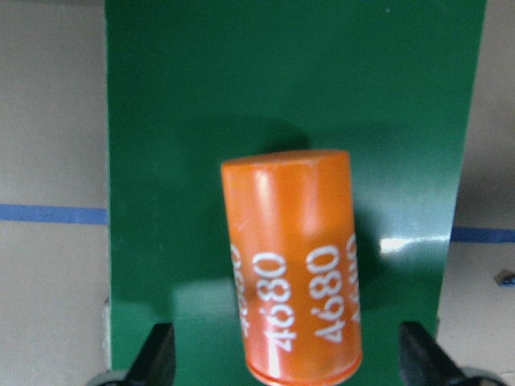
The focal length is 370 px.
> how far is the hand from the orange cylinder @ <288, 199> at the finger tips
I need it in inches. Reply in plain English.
About 2.8 in straight-line.
